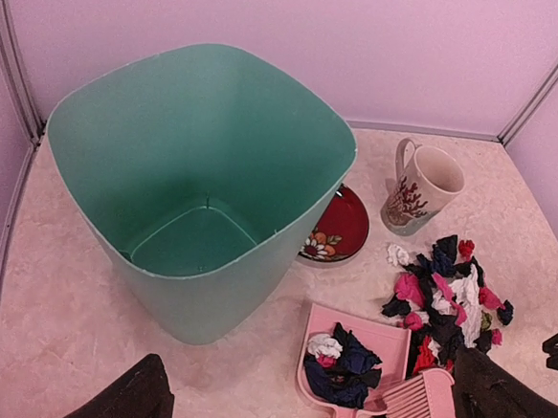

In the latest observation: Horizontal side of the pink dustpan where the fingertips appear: left
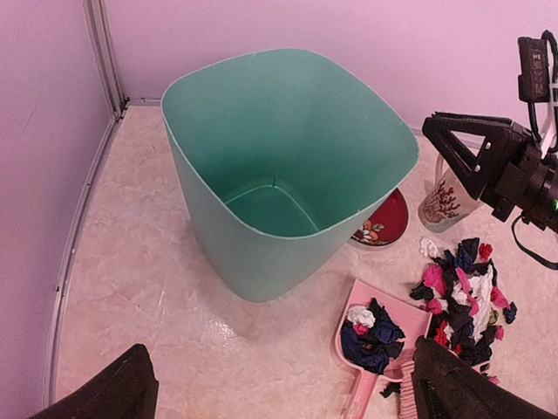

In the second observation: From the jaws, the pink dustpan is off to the right as seen in the photo.
